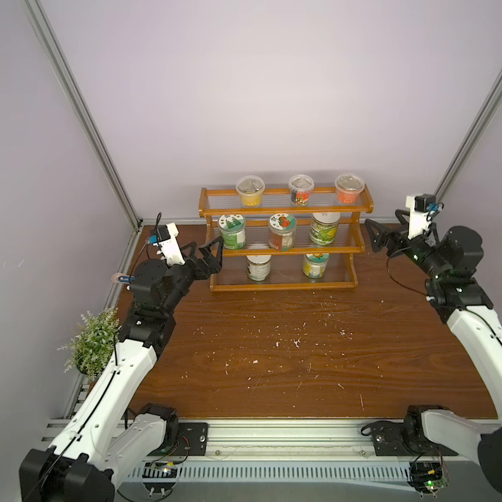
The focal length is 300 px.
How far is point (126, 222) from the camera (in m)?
1.243
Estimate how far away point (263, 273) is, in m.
1.005
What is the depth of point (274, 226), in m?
0.888
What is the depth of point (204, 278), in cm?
66.3
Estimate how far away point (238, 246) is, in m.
0.942
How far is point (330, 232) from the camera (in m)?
0.913
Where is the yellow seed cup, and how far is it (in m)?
(250, 188), 0.837 m
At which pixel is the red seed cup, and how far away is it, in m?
(300, 185), 0.841 m
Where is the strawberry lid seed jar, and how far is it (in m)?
(282, 226), 0.887 m
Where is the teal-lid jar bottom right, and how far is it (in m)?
(314, 266), 1.000 m
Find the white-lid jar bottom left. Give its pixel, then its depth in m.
(258, 265), 0.977 m
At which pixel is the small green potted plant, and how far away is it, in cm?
(95, 329), 75.7 cm
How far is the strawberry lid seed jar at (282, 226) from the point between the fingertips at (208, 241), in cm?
25.0
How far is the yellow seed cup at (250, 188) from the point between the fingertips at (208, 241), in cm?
20.8
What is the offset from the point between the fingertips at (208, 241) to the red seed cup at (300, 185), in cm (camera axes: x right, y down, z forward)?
23.8, -15.7, 10.9
